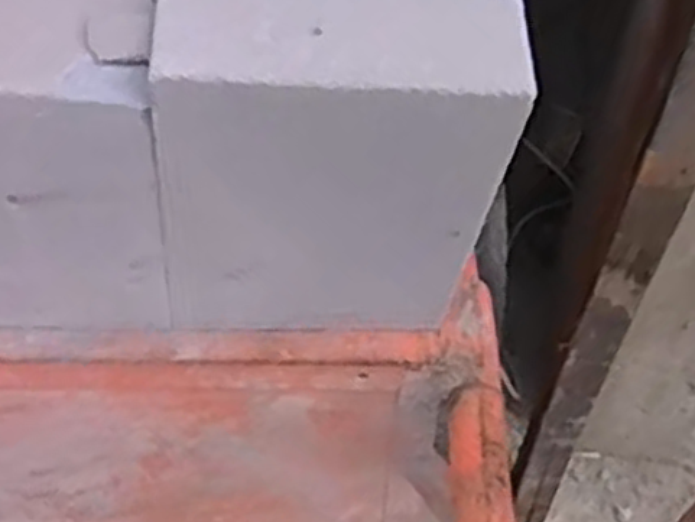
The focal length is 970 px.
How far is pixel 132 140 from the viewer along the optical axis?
522 millimetres

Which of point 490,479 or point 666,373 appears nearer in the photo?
point 490,479

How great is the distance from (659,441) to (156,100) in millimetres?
1030

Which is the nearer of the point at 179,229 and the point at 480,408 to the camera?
the point at 179,229

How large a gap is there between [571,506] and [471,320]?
29.46 inches

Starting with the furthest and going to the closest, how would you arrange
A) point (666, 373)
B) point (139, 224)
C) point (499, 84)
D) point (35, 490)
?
1. point (666, 373)
2. point (35, 490)
3. point (139, 224)
4. point (499, 84)

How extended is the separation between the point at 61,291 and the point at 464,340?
0.29m

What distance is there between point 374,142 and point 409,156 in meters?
0.02

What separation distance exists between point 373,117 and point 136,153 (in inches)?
5.28

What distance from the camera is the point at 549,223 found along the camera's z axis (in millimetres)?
1456

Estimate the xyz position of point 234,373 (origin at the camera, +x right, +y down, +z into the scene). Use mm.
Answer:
(-84, 83, 716)

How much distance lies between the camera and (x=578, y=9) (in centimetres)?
198.6

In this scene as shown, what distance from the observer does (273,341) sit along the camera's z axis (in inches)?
27.48

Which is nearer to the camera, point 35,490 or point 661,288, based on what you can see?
point 35,490

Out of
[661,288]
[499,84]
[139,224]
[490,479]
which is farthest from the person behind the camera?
[661,288]

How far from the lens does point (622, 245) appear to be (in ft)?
2.58

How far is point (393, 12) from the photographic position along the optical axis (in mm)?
508

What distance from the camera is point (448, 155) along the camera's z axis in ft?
1.75

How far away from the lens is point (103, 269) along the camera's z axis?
0.64 metres

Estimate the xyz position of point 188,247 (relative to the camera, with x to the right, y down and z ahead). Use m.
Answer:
(-0.102, -0.009, 0.618)

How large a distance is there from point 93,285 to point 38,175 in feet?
0.40

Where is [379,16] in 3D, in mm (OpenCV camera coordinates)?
(17, -129, 506)

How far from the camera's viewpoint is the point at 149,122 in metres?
0.51
